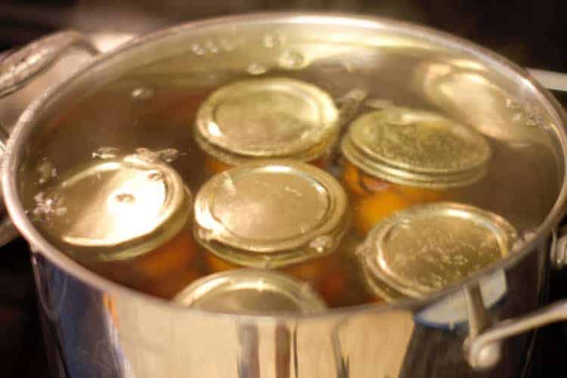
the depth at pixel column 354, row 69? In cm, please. about 61.1 cm
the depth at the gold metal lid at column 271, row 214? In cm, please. about 50.7 cm
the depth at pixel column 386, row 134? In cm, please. about 55.5 cm
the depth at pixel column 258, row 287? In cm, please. about 46.7 cm
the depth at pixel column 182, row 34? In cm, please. about 60.8 cm
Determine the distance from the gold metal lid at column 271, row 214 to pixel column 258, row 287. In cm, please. about 5.1 cm
